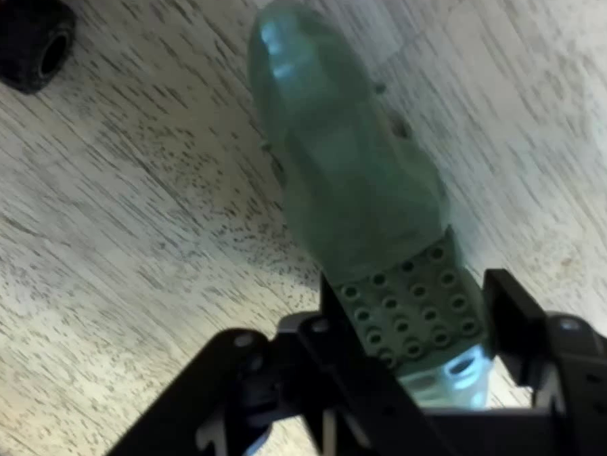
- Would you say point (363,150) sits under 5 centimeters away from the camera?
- no
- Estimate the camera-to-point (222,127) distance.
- 16.3 centimeters
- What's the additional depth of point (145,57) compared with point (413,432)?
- 7.7 centimeters
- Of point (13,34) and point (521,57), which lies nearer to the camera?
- point (13,34)
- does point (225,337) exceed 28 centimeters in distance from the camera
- no
